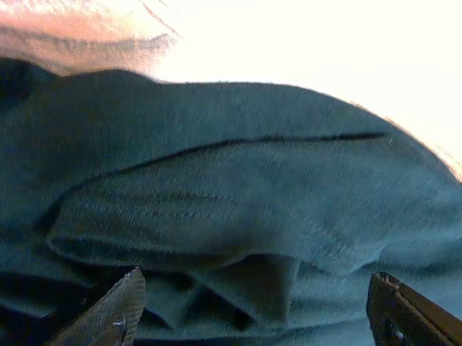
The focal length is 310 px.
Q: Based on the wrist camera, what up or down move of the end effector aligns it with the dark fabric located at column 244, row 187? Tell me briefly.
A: 1.5 cm up in the wrist view.
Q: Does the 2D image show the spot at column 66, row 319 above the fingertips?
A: No.
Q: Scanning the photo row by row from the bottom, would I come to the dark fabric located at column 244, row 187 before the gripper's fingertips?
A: No.
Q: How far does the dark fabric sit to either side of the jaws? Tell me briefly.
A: Approximately 0.4 cm left.
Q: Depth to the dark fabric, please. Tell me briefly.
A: Somewhere near 12.0 cm.
